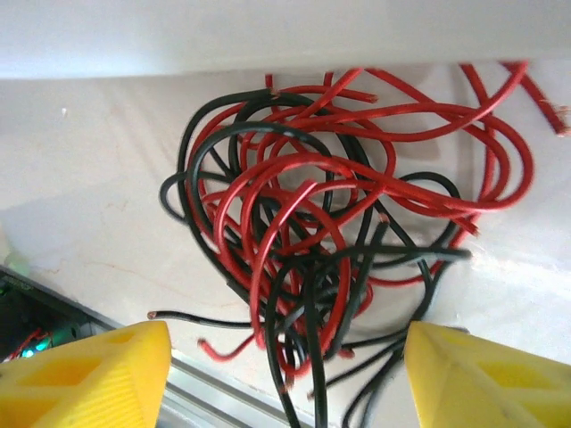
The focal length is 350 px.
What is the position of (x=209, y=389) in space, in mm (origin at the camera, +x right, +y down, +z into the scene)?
(-54, 126, 251)

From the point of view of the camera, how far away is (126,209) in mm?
231

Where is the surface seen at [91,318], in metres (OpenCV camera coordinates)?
(-0.168, 0.091, 0.303)

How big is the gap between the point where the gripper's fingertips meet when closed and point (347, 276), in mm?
41

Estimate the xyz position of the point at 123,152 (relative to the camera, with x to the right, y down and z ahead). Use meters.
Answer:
(-0.099, -0.038, 0.215)

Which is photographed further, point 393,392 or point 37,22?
point 37,22

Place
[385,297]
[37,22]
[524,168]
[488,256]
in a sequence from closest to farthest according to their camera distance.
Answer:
[524,168]
[488,256]
[385,297]
[37,22]

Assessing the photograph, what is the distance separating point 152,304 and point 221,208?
163 mm

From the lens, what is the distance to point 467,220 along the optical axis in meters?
0.128

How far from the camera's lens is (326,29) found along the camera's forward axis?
0.138 meters

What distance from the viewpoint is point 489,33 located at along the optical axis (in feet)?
0.377

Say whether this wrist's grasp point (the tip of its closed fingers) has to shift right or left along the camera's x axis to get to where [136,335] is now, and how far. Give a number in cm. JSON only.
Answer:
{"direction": "left", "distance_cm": 3.5}

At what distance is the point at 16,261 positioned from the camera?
33.5cm

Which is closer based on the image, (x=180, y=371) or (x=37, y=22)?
(x=37, y=22)

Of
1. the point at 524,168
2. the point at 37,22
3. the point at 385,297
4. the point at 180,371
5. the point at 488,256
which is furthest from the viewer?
the point at 180,371

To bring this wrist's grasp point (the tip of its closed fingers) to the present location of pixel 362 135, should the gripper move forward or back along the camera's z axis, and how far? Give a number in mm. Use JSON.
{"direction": "forward", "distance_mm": 38}

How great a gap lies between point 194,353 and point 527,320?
0.202m

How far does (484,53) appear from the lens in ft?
0.384

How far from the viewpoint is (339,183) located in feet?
0.411

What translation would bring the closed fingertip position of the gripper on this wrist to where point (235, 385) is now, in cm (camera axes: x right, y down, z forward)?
(-3.4, 8.2, 14.2)

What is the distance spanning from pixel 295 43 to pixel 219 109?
0.048 meters

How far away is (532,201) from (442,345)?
0.079 metres

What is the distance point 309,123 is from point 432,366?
3.60 inches

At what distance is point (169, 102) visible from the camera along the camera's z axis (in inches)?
7.34

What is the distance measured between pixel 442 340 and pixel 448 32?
10.2 cm

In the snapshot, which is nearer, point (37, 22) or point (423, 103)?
point (423, 103)

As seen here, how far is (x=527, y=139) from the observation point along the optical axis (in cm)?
11.9
